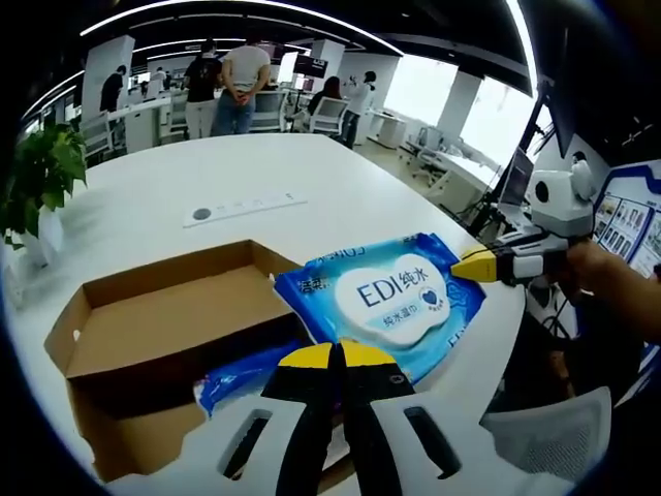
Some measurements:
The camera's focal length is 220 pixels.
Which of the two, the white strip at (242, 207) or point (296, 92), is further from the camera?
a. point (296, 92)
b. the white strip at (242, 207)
a. point (296, 92)

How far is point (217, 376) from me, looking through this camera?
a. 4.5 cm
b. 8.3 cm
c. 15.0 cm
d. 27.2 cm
c. 15.0 cm

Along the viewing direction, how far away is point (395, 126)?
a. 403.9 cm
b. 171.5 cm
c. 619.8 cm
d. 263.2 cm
a. 403.9 cm

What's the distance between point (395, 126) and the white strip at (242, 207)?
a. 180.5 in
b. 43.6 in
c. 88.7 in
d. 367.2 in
a. 180.5 in

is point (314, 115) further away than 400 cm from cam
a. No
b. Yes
a. No

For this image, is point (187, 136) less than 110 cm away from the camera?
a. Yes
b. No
b. No

